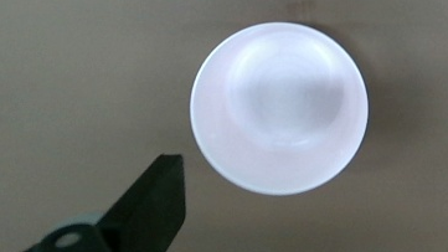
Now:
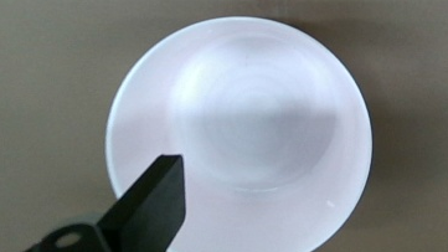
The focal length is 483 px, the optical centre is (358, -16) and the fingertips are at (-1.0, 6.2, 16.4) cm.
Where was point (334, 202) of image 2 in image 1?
[341, 151]
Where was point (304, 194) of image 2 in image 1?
[320, 145]
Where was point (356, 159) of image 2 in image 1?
[357, 120]
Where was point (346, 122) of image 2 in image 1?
[351, 96]
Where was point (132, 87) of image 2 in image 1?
[202, 75]
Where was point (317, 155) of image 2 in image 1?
[330, 119]
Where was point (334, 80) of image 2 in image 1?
[342, 66]
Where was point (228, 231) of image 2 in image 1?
[266, 168]
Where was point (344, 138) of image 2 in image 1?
[349, 107]
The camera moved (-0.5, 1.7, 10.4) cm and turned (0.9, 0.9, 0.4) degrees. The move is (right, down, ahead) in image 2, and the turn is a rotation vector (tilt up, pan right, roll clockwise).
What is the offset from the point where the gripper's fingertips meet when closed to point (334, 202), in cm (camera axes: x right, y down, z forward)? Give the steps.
In image 1: (341, 151)
Lens distortion: small
Corrected for the turn = (341, 151) rotated by (-0.9, -0.9, -0.4) degrees = (334, 160)
Disparity in y = 160 - 202 = -42 px
Pixels from centre = 160 - (-16) = 176 px
Depth = (focal length * move down - pixels from centre * move ahead) / disparity = (483 * 1.7 - 176 * 10.4) / (-42) = (821.1 - 1830.4) / (-42) = -1009.3 / (-42) = 24.0 cm
Right of the camera ~ -1.2 cm
Down from the camera ~ 11.0 cm
Offset = (right, down, depth) - fingertips = (-1.2, 11.0, 24.0) - (-1.0, 6.2, 16.4) = (-0.2, 4.8, 7.6) cm
If I closed now, would that point be between the fingertips? no
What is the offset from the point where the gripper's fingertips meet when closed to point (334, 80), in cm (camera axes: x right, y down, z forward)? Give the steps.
In image 1: (342, 66)
Lens distortion: small
Corrected for the turn = (342, 66) rotated by (-0.9, -0.9, -0.4) degrees = (335, 74)
Disparity in y = 74 - 80 = -6 px, too small to triangulate
Estimated depth ~ 25.0 cm
Right of the camera = (x - centre x) * depth / focal length = (334 - 358) * 25.0 / 483 = -1.2 cm
Down from the camera = (y - centre y) * depth / focal length = (80 - (-16)) * 25.0 / 483 = 5.0 cm
Offset = (right, down, depth) - fingertips = (-1.2, 5.0, 25.0) - (-1.0, 6.2, 16.4) = (-0.2, -1.2, 8.6) cm
If I closed now, would that point be between the fingertips? no
